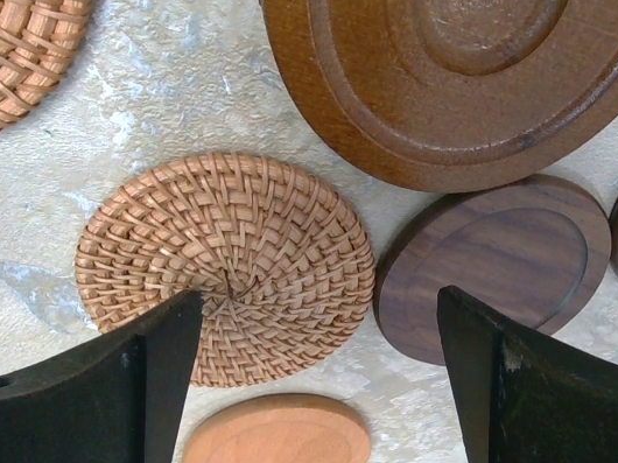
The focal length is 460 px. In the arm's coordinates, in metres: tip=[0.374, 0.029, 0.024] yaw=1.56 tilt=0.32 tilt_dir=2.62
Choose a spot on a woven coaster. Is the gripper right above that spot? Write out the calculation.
Woven coaster: pixel (15, 15)
Where the gripper would land: (315, 281)
Gap right in the image ≈ -0.065 m
Gap up in the image ≈ 0.084 m
Image right, in the arm's axes = (cos(yaw), sin(yaw)) = (cos(1.56), sin(1.56)) = (0.011, 1.000)
Image up, in the arm's axes = (-sin(yaw), cos(yaw)) = (-1.000, 0.011)
Move = gap right × image right + gap up × image up = -0.065 × (0.011, 1.000) + 0.084 × (-1.000, 0.011) = (-0.085, -0.064) m
New position = tip + move = (0.374, 0.029) + (-0.085, -0.064) = (0.289, -0.035) m
Length of the move = √((-0.085)² + (-0.064)²) = 0.106 m
Lined up (within 0.02 m)? 0.106 ≥ 0.02, so no
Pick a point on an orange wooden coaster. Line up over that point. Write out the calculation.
Orange wooden coaster: pixel (285, 449)
Where the gripper would land: (315, 281)
Gap right in the image ≈ -0.016 m
Gap up in the image ≈ -0.104 m
Image right, in the arm's axes = (cos(yaw), sin(yaw)) = (cos(1.56), sin(1.56)) = (0.011, 1.000)
Image up, in the arm's axes = (-sin(yaw), cos(yaw)) = (-1.000, 0.011)
Move = gap right × image right + gap up × image up = -0.016 × (0.011, 1.000) + (-0.104) × (-1.000, 0.011) = (0.104, -0.017) m
New position = tip + move = (0.374, 0.029) + (0.104, -0.017) = (0.478, 0.012) m
Length of the move = √(0.104² + (-0.017)²) = 0.105 m
Lined up already (within 0.02 m)? 0.105 ≥ 0.02, so no
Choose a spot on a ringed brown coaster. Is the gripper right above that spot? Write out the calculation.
Ringed brown coaster: pixel (243, 229)
Where the gripper would land: (315, 281)
Gap right in the image ≈ -0.022 m
Gap up in the image ≈ 0.024 m
Image right, in the arm's axes = (cos(yaw), sin(yaw)) = (cos(1.56), sin(1.56)) = (0.011, 1.000)
Image up, in the arm's axes = (-sin(yaw), cos(yaw)) = (-1.000, 0.011)
Move = gap right × image right + gap up × image up = -0.022 × (0.011, 1.000) + 0.024 × (-1.000, 0.011) = (-0.024, -0.022) m
New position = tip + move = (0.374, 0.029) + (-0.024, -0.022) = (0.350, 0.007) m
Length of the move = √((-0.024)² + (-0.022)²) = 0.033 m
Lined up (within 0.02 m)? 0.033 ≥ 0.02, so no
